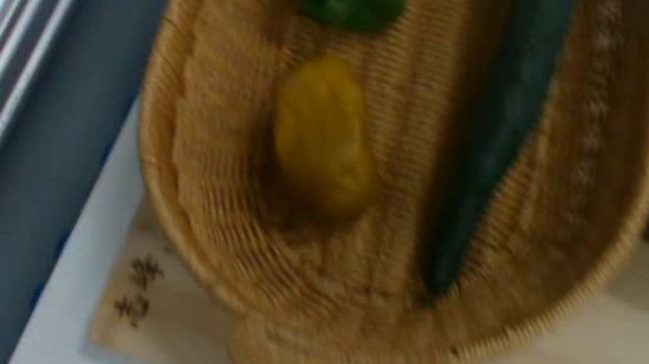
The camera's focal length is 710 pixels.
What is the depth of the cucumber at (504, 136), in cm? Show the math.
Real size ≈ 3.0 cm
Edges: (471, 125), (523, 143)
Size in pixels = √((523 − 471)² + (143 − 125)²) = 55 px
Depth = focal length × real size ÷ size in pixels = 710 × 3.0 ÷ 55 = 38.7 cm
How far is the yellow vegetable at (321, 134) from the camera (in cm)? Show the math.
Real size ≈ 8.7 cm
Edges: (310, 62), (335, 218)
Size in pixels = √((335 − 310)² + (218 − 62)²) = 158 px
Depth = focal length × real size ÷ size in pixels = 710 × 8.7 ÷ 158 = 39.1 cm
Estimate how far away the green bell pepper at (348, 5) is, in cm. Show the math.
Real size ≈ 6.2 cm
Edges: (302, 5), (404, 5)
Size in pixels = 404 − 302 = 102 px
Depth = focal length × real size ÷ size in pixels = 710 × 6.2 ÷ 102 = 43.2 cm
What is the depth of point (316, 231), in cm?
41.7
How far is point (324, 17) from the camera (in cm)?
43.8
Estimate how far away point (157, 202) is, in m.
0.352
